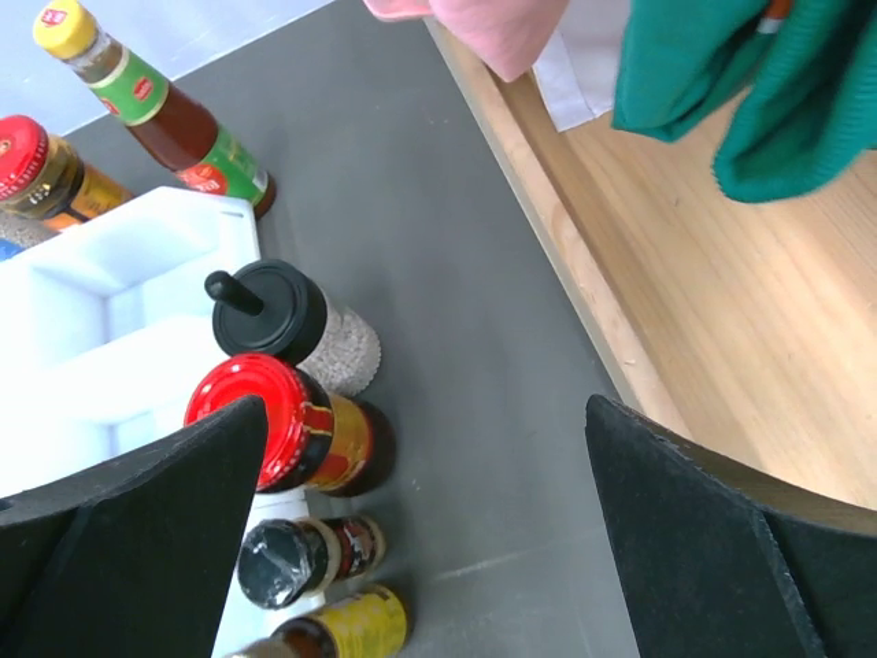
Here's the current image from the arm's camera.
Operator: In this picture, how far from the camera is the black-capped grinder jar located at (x=295, y=331)?
a) 448 millimetres
b) 288 millimetres
Robot: b) 288 millimetres
Operator: Would you say the dark label located at (x=317, y=450) is left or right of the gripper?
a) right
b) left
Robot: b) left
Operator: closer to the fingers: the wooden rack located at (x=685, y=274) or the smaller dark-capped bottle located at (x=295, y=559)
a) the wooden rack
b) the smaller dark-capped bottle
Robot: b) the smaller dark-capped bottle
Operator: Would lining up on the black-capped grinder jar located at (x=295, y=331) mean heading right?
a) No
b) Yes
Robot: a) No
